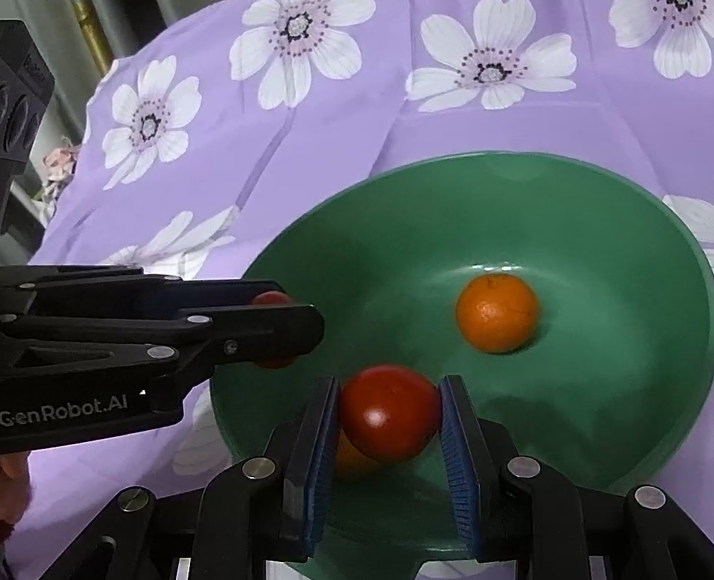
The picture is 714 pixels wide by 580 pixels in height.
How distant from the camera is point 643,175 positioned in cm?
25.9

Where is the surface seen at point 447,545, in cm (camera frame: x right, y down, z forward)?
(1.9, 5.6, 7.9)

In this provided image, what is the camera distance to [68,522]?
0.192m

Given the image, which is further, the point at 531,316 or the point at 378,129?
the point at 378,129

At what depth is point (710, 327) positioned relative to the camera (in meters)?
0.090

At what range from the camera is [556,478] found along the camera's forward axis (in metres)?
0.070

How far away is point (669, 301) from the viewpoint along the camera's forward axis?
13.0 cm

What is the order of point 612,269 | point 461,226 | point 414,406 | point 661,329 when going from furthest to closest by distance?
point 461,226 > point 612,269 > point 661,329 > point 414,406

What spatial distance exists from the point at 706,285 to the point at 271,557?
0.452 feet

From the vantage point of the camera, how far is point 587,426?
150mm

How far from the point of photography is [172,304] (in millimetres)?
149

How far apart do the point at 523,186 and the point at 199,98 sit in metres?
0.554

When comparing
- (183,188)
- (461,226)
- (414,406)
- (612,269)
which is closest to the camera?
(414,406)

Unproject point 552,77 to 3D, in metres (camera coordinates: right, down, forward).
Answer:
(0.229, -0.254, 0.425)

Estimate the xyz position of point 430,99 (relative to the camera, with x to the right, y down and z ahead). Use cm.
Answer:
(8.2, -21.9, 45.0)

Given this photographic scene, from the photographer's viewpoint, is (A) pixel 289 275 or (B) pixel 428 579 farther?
(A) pixel 289 275

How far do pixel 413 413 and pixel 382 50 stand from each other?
51.4cm

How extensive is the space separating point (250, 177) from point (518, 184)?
31.2 cm

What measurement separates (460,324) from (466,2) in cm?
46.9

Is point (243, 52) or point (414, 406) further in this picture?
point (243, 52)

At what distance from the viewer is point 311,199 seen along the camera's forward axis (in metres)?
0.352

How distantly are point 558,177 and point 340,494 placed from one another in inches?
6.71

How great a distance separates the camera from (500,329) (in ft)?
0.583
